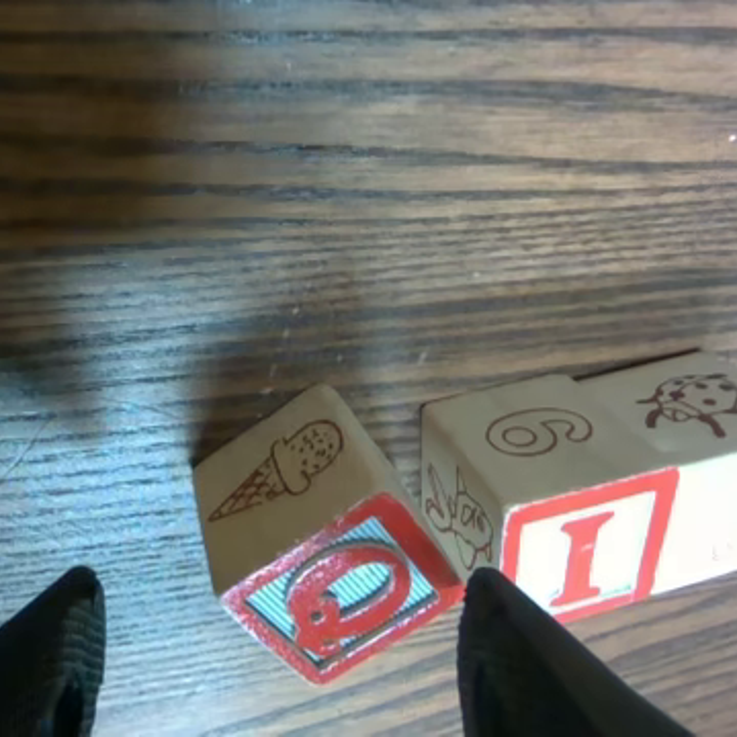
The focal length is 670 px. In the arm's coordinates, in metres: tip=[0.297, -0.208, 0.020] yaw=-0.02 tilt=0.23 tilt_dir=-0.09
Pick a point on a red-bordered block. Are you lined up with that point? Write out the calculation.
Red-bordered block: pixel (363, 582)
Spot straight below the gripper: (264, 597)
Offset right in the picture ~ 0.015 m
Offset up in the picture ~ 0.000 m
Picture right, in the arm's axes = (cos(yaw), sin(yaw)) = (cos(-0.02), sin(-0.02)) = (1.000, -0.020)
Picture up, in the arm's axes = (-sin(yaw), cos(yaw)) = (0.020, 1.000)
Move = offset right * picture right + offset up * picture up = 0.015 * (1.000, -0.020) + 0.000 * (0.020, 1.000) = (0.015, 0.000) m
Target = tip + move = (0.297, -0.208) + (0.015, 0.000) = (0.312, -0.208) m
Distance to move = sqrt(0.015**2 + 0.000**2) = 0.015 m
Lined up (within 0.02 m)? 0.015 < 0.02, so yes
